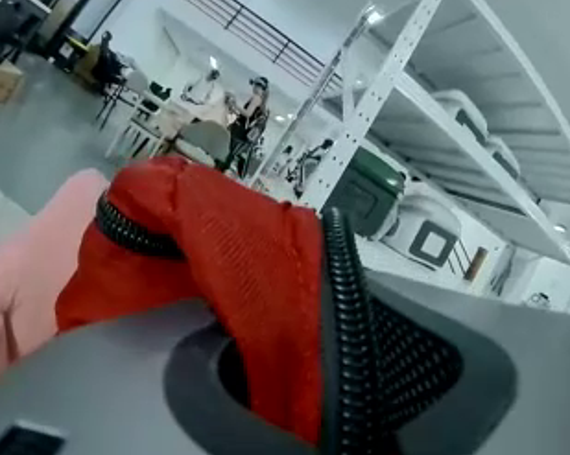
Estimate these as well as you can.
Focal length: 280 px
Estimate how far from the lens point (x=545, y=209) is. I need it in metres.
1.55 m
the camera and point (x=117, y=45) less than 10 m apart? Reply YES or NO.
YES
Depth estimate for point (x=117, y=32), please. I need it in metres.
3.74 m
